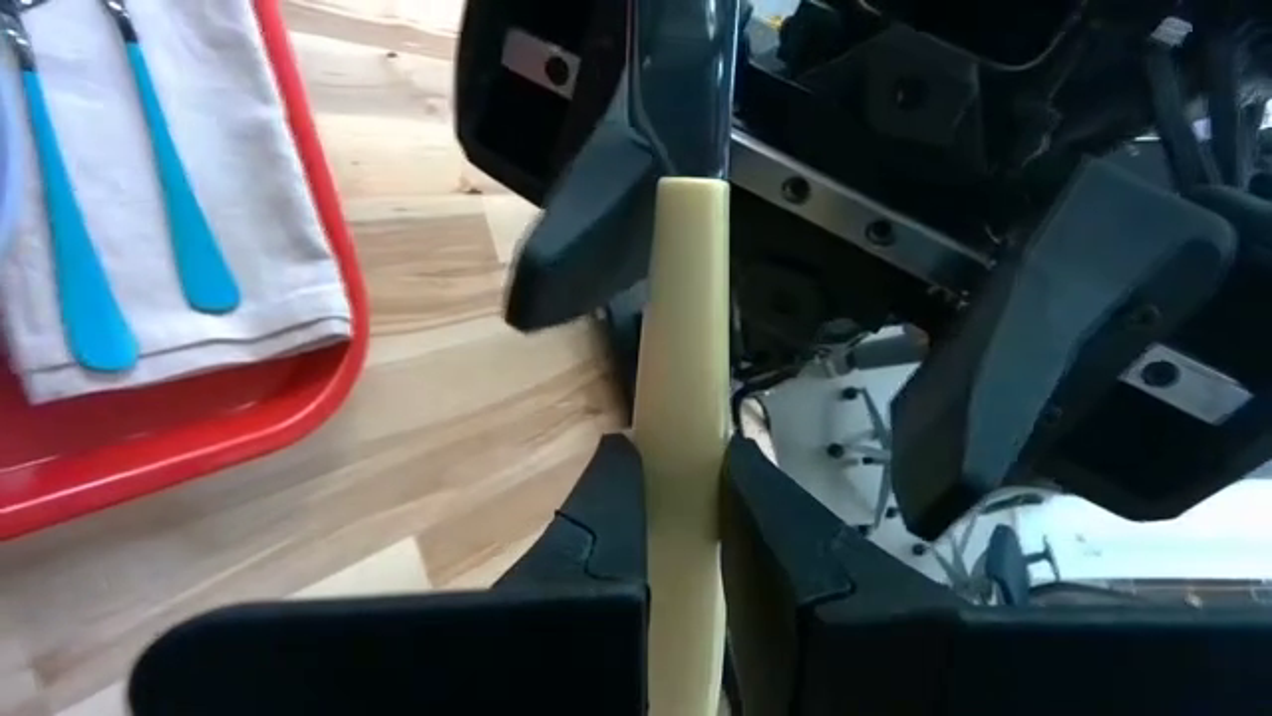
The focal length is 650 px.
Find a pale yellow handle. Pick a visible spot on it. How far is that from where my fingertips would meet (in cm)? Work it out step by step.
Where the fingertips would meet: pixel (700, 475), depth ~ 11.0 cm
Pale yellow handle: pixel (682, 374), depth ~ 10.0 cm
Ahead = object depth - fingertip depth = 10.0 - 11.0 = -1.0 cm
Right of the fingertips ~ -0.4 cm
Down from the fingertips ~ -1.7 cm
Straight-line distance = sqrt(ahead**2 + right**2 + down**2) = sqrt((-1.0)**2 + (-0.4)**2 + (-1.7)**2) = 2.0 cm
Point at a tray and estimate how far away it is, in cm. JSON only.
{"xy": [104, 448], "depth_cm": 23.3}
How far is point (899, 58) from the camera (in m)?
0.13
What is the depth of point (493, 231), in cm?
41.4
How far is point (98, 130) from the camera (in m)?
0.25
